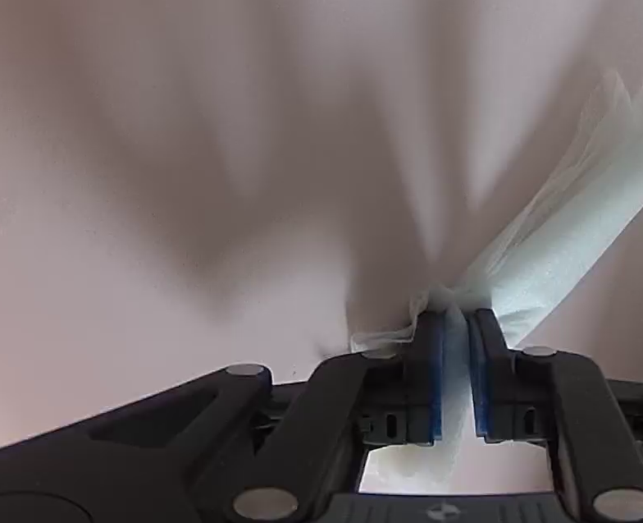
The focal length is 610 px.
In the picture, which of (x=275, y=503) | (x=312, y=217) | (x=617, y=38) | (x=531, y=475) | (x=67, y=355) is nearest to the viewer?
(x=275, y=503)

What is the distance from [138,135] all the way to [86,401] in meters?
0.060

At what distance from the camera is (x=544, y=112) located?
0.626 ft

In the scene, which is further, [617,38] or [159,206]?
[617,38]

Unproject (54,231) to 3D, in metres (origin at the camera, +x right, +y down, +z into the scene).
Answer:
(-0.055, -0.004, 0.118)

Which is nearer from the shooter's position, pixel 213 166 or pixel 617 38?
pixel 213 166

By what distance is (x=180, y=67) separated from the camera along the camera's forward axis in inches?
4.79

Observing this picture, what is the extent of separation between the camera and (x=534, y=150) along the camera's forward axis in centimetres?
19.3

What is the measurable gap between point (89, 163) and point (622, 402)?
10.8cm

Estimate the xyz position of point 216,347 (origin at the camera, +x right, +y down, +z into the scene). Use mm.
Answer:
(-26, 21, 148)

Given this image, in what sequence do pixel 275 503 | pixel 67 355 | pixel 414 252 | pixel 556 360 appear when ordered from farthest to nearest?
1. pixel 414 252
2. pixel 67 355
3. pixel 556 360
4. pixel 275 503

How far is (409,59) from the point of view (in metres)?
0.154

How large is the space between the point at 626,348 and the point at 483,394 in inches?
8.37

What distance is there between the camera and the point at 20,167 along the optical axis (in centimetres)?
11.0

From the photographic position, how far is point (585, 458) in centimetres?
7.0

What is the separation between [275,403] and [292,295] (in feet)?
0.186

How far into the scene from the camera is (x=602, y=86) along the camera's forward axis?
0.673 feet

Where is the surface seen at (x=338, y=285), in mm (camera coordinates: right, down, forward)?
(4, 6, 164)

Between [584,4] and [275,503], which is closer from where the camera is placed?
[275,503]

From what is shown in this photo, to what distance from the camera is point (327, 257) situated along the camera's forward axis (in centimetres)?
15.9

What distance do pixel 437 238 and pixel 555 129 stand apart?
6.2 cm

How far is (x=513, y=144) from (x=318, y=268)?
0.078 meters

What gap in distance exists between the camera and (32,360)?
4.80 inches
